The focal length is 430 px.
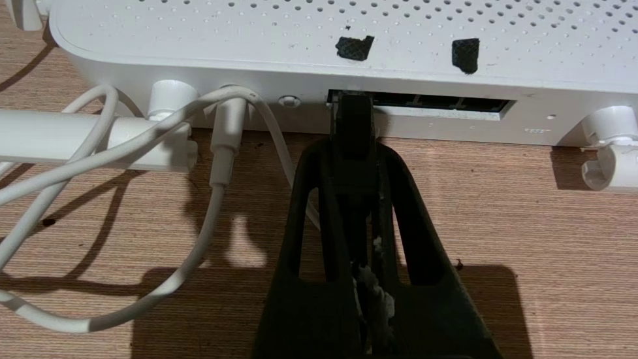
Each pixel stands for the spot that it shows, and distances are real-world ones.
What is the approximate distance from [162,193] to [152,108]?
0.096 feet

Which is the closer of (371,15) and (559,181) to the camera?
(371,15)

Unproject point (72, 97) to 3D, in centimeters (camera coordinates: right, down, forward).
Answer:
(-8.5, -2.8, 14.1)

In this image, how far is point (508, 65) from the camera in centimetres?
11.7

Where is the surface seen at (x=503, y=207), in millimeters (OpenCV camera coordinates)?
(61, 9, 141)

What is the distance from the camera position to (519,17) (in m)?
0.122

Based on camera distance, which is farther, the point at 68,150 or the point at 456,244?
the point at 456,244

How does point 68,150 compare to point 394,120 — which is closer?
point 68,150

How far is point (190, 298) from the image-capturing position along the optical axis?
0.394ft

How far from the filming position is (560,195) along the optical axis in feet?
0.472

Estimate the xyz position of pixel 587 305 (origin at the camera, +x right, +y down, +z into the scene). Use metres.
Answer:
(0.082, 0.039, 0.130)

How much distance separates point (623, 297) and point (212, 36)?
14.6 cm

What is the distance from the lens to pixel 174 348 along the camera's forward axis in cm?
11.5

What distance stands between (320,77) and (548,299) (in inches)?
3.81

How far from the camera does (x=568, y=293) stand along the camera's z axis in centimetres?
13.1

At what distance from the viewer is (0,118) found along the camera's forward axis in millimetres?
108

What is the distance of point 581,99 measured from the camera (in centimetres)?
12.1

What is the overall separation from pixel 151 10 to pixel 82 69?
0.083 ft

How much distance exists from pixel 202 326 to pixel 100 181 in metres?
0.057

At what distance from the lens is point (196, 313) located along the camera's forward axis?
11.9cm

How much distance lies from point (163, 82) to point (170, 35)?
0.042ft
